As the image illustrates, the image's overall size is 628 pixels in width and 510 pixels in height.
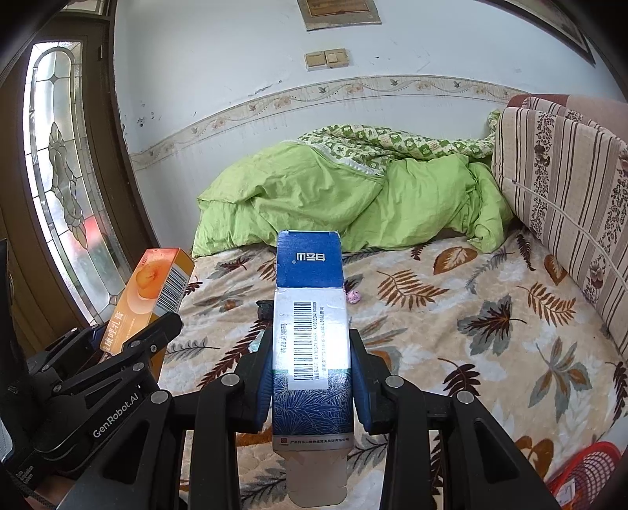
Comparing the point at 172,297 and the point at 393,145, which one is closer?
the point at 172,297

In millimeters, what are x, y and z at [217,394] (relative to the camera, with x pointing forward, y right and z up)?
(68, -31, -41)

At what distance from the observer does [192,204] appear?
1065 millimetres

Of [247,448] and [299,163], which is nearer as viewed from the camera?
[247,448]

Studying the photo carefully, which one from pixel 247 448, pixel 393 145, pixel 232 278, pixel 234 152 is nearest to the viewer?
pixel 247 448

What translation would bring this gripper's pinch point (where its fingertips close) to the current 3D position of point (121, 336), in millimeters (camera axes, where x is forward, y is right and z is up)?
(1, -137, -12)

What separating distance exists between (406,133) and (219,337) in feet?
2.903

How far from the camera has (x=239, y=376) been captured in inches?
3.08

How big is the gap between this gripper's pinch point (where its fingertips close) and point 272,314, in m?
0.358

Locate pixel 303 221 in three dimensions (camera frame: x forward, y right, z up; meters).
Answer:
(0.659, -0.017, 0.136)

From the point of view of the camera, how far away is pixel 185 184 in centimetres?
102.0

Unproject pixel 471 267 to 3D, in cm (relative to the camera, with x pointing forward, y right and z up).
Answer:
(49.5, 39.8, 0.7)

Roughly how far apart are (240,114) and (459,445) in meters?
1.125

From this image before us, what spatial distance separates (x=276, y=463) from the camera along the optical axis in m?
0.228

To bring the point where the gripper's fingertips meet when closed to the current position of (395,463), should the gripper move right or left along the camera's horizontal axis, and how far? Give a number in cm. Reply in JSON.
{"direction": "right", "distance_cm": 2.1}

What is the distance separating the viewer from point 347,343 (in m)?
0.102

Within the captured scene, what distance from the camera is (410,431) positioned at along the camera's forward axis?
0.053 metres

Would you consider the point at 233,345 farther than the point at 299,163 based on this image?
No

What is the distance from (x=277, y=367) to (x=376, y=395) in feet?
0.147

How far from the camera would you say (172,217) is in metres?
1.110

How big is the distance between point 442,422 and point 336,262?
0.288 feet

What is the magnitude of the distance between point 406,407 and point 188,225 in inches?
50.40

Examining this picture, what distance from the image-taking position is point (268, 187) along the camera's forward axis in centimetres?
66.5

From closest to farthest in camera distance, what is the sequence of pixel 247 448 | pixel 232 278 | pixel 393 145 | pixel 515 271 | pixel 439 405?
pixel 439 405 → pixel 247 448 → pixel 515 271 → pixel 232 278 → pixel 393 145

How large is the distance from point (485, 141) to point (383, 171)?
0.447 m

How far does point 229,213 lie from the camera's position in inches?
29.37

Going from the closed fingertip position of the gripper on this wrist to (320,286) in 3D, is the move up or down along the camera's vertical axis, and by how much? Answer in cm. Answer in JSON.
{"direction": "up", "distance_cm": 2.9}
